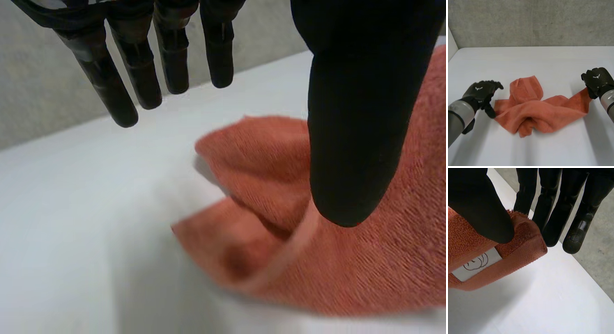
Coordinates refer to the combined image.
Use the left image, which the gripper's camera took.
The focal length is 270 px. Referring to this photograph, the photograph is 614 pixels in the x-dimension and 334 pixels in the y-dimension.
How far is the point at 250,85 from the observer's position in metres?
0.691

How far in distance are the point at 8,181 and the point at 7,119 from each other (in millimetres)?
228

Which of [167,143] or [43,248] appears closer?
[43,248]

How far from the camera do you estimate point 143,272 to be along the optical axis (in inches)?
10.84

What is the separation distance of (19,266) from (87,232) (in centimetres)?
7.2

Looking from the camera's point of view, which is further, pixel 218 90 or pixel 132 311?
pixel 218 90

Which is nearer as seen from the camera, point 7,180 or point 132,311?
point 132,311

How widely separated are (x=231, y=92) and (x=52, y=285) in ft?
1.746

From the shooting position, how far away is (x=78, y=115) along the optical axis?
2.163ft

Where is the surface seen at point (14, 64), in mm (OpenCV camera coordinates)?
(-439, -220, 568)

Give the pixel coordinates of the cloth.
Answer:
(278,209)

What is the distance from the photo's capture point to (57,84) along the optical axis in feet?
2.016

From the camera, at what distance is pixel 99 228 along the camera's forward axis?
323 millimetres

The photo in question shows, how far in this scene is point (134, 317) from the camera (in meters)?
0.240

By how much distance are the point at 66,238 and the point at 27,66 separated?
46.4 cm

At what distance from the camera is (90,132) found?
1.959 feet

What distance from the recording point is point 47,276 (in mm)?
282

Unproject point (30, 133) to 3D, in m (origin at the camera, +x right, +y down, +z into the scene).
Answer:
(-0.449, -0.082, 0.629)
